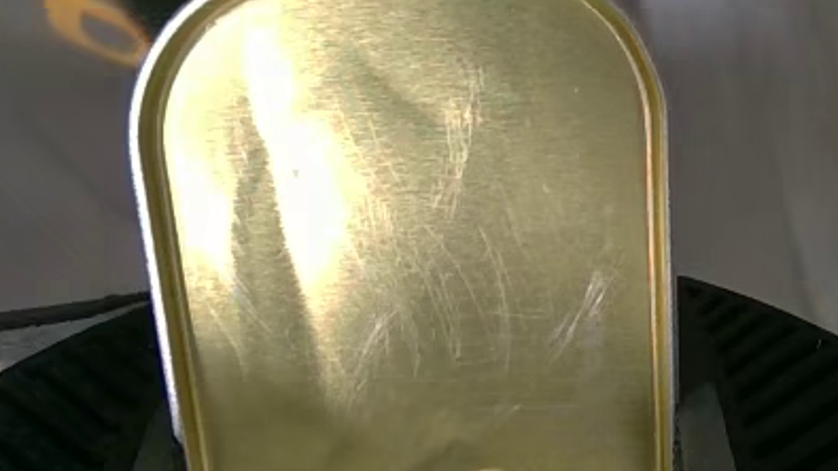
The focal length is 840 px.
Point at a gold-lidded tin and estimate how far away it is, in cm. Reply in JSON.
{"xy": [399, 160], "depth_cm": 8.5}
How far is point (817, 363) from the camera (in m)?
0.093
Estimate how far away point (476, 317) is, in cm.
8.8
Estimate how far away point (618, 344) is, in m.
0.090
